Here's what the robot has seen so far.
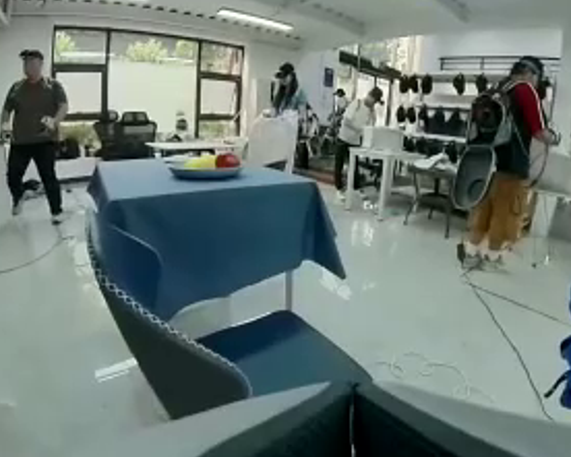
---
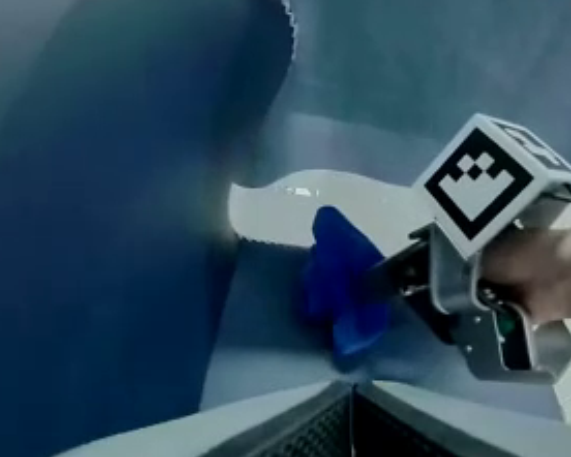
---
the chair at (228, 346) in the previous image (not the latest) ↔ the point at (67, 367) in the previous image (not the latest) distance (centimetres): 100.3
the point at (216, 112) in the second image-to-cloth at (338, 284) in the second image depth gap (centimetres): 7.4
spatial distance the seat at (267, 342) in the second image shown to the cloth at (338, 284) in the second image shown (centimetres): 8.6
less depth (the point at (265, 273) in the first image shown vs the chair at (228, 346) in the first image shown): chair at (228, 346) in the first image shown
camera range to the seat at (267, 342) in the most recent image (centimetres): 28.7
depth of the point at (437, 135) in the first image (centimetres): 361.2
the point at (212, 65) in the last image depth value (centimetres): 19.5
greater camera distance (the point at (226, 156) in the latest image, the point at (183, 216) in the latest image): point at (226, 156) in the latest image
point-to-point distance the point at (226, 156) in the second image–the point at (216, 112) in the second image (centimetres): 4.5
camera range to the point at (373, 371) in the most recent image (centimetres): 27.1
